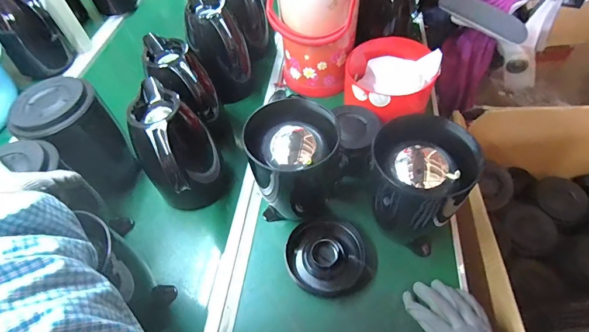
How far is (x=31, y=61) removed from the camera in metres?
0.820

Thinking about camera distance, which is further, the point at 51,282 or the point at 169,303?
the point at 169,303

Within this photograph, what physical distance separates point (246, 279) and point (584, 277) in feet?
2.494

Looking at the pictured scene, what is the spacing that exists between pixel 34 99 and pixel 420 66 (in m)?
0.662

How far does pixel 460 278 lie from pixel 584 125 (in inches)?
22.47

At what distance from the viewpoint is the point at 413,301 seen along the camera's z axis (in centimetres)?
46.2

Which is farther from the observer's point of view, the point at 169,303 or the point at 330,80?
the point at 330,80

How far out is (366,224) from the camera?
545 mm

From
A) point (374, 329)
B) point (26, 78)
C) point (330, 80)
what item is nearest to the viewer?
point (374, 329)

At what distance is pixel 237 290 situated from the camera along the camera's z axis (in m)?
0.507

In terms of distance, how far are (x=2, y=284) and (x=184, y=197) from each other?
1.175 feet

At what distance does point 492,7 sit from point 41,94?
43.43 inches

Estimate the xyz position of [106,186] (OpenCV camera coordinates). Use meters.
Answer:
(-0.327, 0.036, 0.569)

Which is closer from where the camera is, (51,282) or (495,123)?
(51,282)

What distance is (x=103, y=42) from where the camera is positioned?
94.6 cm

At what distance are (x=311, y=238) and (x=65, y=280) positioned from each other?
0.352 meters

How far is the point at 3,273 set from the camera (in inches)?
8.93

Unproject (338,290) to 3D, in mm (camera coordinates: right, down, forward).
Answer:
(66, 188, 497)

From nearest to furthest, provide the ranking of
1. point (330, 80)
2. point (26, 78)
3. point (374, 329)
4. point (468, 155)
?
point (468, 155) < point (374, 329) < point (330, 80) < point (26, 78)

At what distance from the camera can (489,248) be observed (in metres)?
0.558

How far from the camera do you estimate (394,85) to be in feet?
2.167

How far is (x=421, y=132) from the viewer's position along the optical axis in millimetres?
432

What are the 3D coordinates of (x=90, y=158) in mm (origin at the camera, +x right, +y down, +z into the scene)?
(-336, -12, 542)
